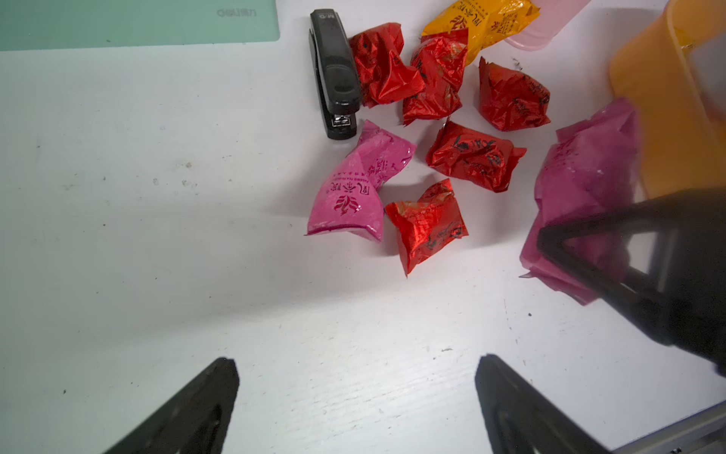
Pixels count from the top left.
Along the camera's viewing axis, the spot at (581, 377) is 9.5 in out.
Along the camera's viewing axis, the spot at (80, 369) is 7.1 in out.
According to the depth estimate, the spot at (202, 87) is 9.0 in from the camera.
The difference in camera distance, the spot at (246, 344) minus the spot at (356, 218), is 1.1 in.
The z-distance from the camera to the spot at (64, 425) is 6.8 in.
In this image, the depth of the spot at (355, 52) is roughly 9.3 in.
